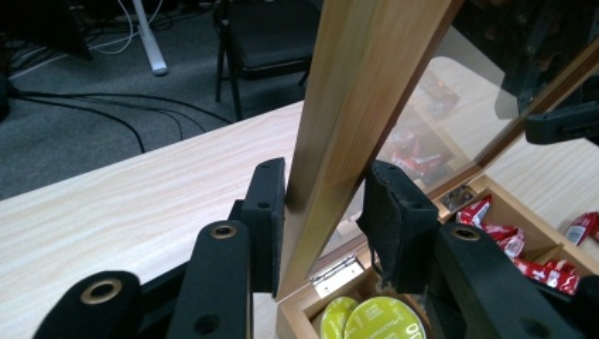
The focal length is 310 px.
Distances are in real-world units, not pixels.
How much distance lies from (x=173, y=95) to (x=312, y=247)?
1.458m

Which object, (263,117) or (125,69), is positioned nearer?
(263,117)

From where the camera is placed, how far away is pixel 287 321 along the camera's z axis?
0.197 m

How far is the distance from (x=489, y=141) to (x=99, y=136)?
1372 mm

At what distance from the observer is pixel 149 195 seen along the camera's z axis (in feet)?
1.093

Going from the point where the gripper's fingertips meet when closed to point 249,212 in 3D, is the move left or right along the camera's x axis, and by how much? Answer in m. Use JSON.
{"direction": "left", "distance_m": 0.022}

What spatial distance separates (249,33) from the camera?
100.4cm

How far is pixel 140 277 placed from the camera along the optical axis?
276 mm

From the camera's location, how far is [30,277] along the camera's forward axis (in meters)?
0.269

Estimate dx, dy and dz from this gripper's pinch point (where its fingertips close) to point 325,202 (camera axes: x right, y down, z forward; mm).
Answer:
(-1, 3, -15)

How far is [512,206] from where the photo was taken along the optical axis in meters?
0.267

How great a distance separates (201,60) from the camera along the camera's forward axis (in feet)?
5.338

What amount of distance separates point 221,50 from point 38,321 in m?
0.898

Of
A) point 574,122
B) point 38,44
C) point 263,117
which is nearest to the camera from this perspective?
point 574,122

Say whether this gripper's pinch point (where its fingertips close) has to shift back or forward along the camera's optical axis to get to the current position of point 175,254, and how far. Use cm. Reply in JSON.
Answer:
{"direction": "forward", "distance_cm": 17.9}

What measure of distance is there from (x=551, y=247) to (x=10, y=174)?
1.473 m

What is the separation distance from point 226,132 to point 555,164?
17.50 inches

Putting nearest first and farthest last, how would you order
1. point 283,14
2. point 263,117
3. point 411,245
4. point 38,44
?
point 411,245 → point 263,117 → point 283,14 → point 38,44

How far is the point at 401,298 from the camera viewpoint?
21.3 cm

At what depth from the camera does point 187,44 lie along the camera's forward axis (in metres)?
1.720

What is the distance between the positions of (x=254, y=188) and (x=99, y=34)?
2114mm

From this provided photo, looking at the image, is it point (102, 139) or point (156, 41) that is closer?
point (102, 139)

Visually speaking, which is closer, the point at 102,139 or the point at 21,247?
the point at 21,247

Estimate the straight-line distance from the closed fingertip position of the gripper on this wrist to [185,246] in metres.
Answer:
0.231

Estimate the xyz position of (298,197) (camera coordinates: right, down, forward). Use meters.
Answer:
(0.000, 0.009, 0.102)

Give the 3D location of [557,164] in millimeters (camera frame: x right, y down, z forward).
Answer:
(348, -7, 410)

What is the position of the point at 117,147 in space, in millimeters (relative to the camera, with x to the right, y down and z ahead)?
(-712, -87, 1196)
